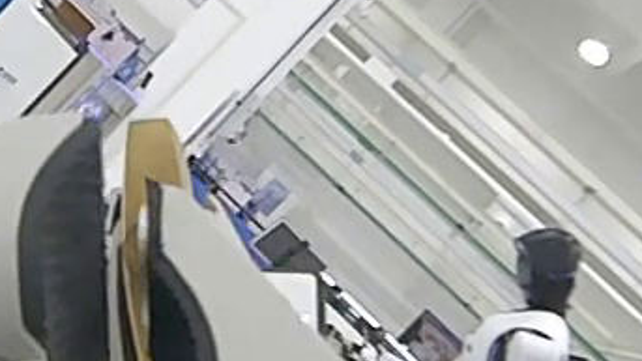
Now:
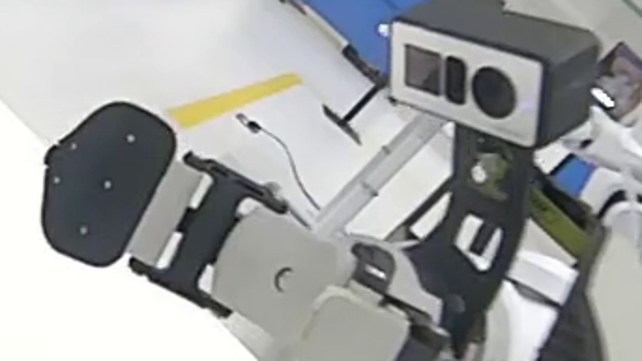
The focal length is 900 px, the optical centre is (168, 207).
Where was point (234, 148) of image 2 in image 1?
out of view
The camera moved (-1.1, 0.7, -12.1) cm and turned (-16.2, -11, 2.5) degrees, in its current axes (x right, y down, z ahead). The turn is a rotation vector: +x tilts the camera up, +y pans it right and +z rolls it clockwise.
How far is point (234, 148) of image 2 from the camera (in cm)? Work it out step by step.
Same point in image 1: out of view, so can't triangulate
Estimated depth ≈ 345.4 cm
